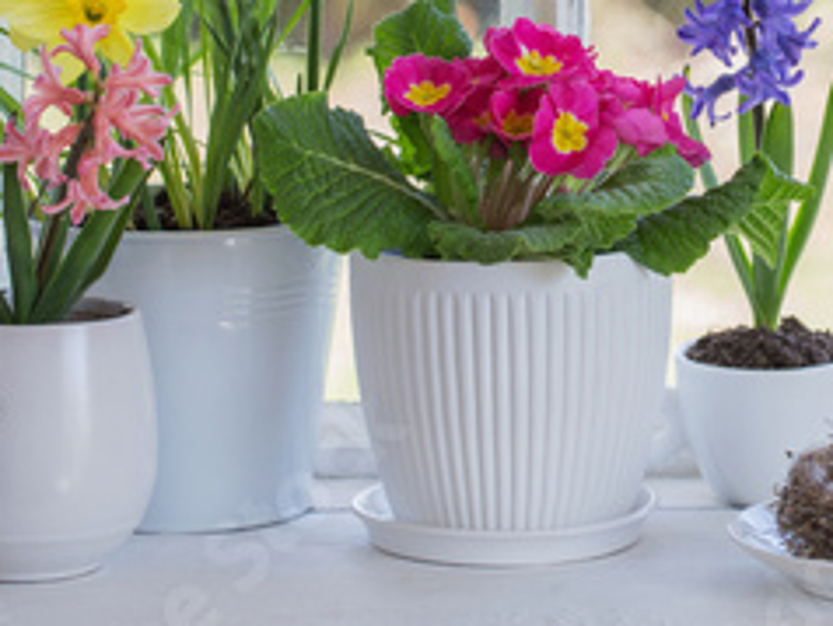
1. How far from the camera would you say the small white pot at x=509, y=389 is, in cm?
133.2 centimetres
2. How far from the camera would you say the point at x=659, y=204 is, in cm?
131.9 centimetres
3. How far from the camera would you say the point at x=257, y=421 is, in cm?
140.2 centimetres
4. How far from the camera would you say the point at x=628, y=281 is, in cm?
134.7 centimetres
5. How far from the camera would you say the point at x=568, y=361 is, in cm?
133.6 centimetres
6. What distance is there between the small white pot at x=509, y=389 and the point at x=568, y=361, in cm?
3.0 centimetres
